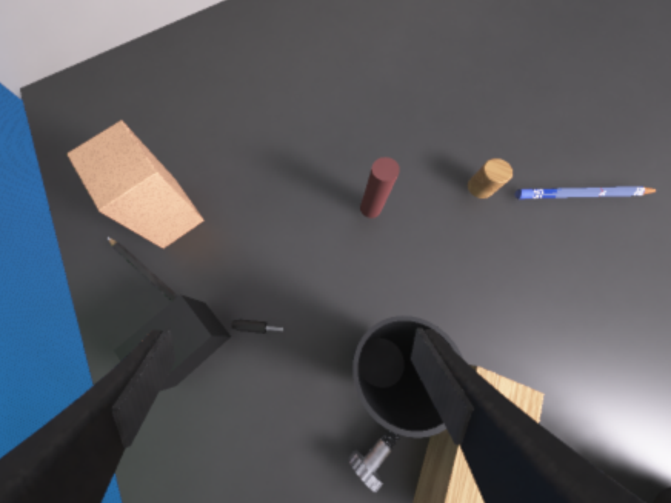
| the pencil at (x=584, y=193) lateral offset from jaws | right by 29.3cm |
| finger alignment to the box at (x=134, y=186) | left by 12.7cm and up by 3.1cm |
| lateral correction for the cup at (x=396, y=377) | right |
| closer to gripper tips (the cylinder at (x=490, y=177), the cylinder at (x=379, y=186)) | the cylinder at (x=379, y=186) |
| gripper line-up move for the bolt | right by 6.1cm and down by 16.9cm |
